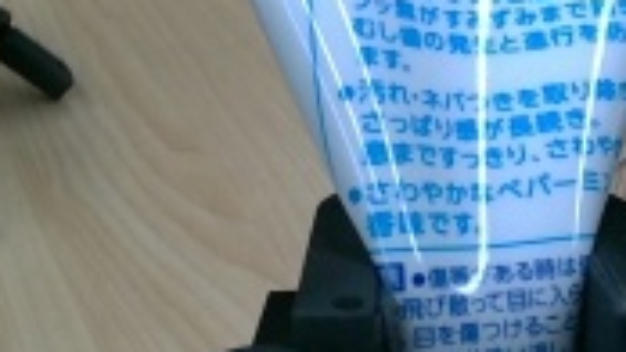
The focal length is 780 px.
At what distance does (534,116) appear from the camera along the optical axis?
82mm

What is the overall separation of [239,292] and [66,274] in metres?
0.079

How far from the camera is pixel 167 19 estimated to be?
49.1cm

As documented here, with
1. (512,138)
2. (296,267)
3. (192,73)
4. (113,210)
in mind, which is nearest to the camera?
(512,138)

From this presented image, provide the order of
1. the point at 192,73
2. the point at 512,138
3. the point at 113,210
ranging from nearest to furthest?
1. the point at 512,138
2. the point at 113,210
3. the point at 192,73

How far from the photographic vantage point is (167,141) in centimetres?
41.9

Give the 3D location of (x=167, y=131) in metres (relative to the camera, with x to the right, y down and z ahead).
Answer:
(-0.075, -0.024, 0.425)

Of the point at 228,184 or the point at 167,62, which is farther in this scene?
the point at 167,62

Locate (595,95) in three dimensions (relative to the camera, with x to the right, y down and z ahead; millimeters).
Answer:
(31, -9, 83)

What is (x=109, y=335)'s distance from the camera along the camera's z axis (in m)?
0.342

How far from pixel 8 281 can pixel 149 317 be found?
0.224 feet

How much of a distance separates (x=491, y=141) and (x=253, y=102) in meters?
0.359

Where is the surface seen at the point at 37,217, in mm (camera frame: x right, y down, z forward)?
(-129, 20, 389)

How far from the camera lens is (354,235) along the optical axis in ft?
0.296

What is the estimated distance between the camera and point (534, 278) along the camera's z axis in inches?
3.20

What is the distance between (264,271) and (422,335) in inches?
11.05

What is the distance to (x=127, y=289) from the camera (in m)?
0.357

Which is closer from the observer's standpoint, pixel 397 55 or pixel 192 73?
pixel 397 55

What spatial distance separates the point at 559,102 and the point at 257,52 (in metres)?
0.393

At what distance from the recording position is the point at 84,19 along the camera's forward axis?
19.46 inches

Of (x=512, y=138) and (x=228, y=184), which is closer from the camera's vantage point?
(x=512, y=138)

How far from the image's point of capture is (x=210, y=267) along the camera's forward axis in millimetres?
363

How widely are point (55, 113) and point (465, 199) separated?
1.280 feet
